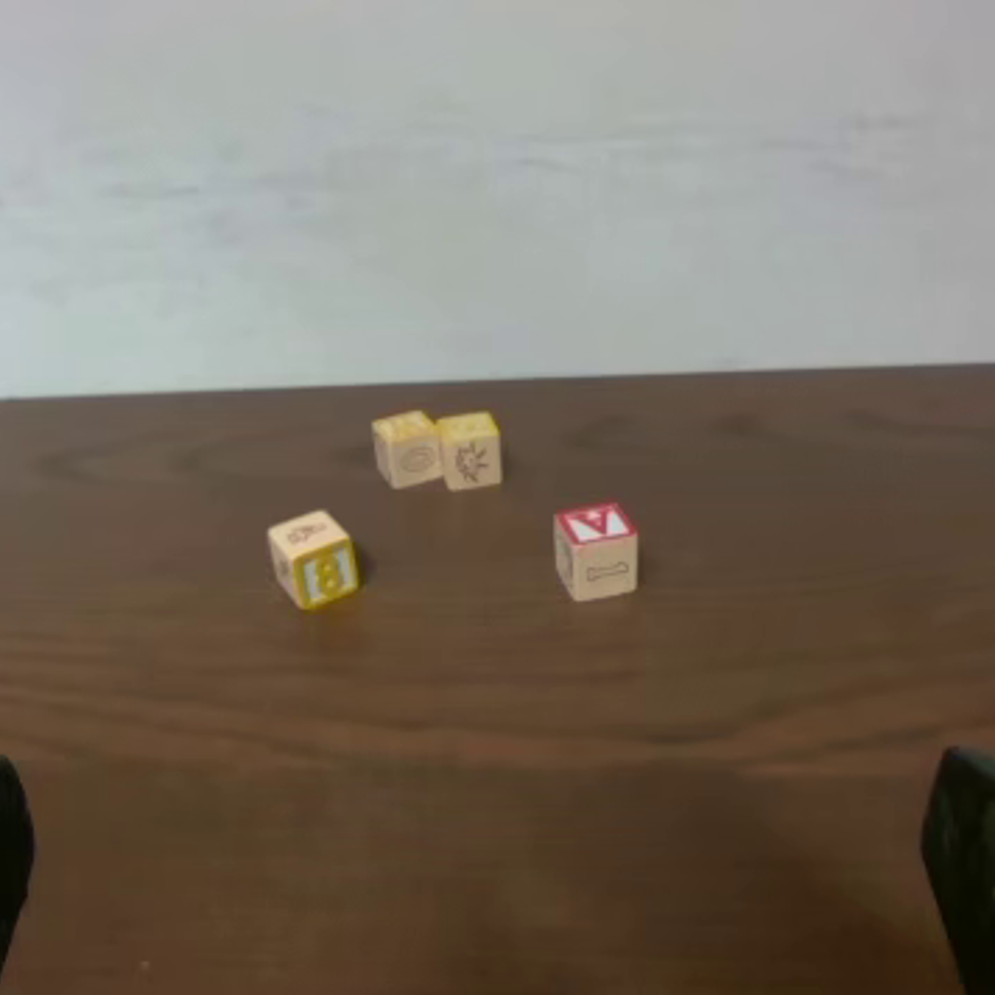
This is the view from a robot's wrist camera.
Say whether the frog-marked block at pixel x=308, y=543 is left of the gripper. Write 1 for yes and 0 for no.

1

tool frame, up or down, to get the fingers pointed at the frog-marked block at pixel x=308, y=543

down

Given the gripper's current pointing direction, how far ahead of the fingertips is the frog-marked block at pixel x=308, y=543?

28.0 centimetres

